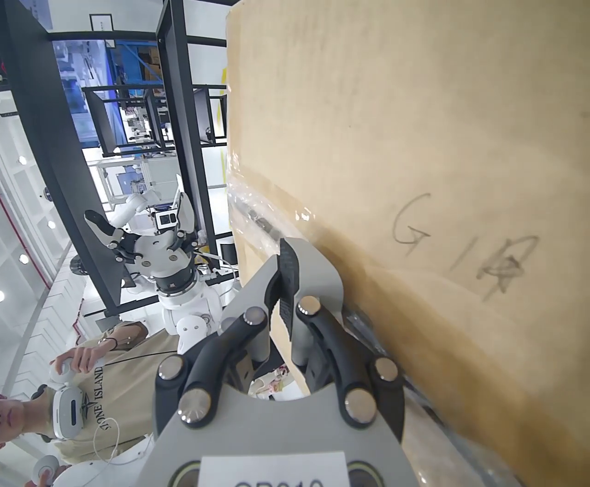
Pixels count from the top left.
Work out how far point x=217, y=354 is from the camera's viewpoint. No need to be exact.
7 centimeters
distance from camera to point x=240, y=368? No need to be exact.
7 centimeters
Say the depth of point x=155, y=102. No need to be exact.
128 centimeters
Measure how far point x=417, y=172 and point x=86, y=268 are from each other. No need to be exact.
76 centimeters
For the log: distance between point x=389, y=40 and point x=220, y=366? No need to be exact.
10 centimeters
